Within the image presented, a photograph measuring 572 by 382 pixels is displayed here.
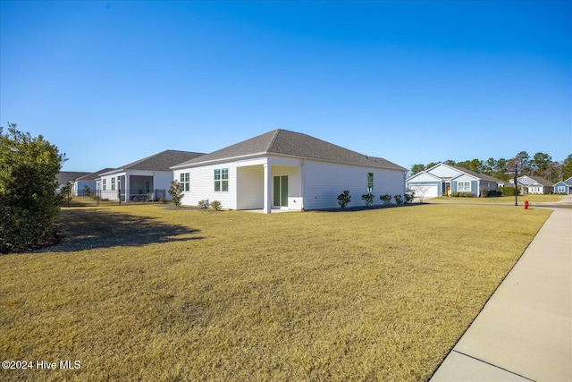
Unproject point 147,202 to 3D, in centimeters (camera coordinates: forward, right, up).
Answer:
(2836, -1421, -119)

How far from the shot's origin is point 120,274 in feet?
15.5

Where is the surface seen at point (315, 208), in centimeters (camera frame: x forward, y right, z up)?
(1825, 197, -118)

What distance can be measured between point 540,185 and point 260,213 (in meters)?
91.6

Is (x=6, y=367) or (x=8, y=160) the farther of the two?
(x=8, y=160)

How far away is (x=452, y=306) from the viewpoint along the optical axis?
11.7 feet

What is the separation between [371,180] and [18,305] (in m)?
22.8

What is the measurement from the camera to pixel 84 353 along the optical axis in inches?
99.0

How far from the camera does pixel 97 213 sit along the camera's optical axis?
16172 millimetres

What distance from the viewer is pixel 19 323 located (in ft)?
9.98

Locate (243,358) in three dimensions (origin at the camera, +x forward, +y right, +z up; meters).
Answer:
(2.46, -0.38, -1.48)

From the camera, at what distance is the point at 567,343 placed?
2.84 meters

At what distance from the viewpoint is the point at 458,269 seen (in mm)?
5164

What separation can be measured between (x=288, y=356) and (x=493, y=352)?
196cm

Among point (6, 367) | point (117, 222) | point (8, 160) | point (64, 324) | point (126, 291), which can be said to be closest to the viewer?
point (6, 367)

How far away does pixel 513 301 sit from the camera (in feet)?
12.6

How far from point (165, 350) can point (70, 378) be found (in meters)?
0.70

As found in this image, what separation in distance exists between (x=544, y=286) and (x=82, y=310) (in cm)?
669

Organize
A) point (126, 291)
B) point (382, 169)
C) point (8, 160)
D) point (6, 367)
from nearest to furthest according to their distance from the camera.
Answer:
point (6, 367), point (126, 291), point (8, 160), point (382, 169)

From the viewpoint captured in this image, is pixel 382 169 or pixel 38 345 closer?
pixel 38 345

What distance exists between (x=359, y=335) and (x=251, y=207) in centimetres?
1638

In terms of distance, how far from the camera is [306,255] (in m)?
6.13

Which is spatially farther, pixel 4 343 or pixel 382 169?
pixel 382 169
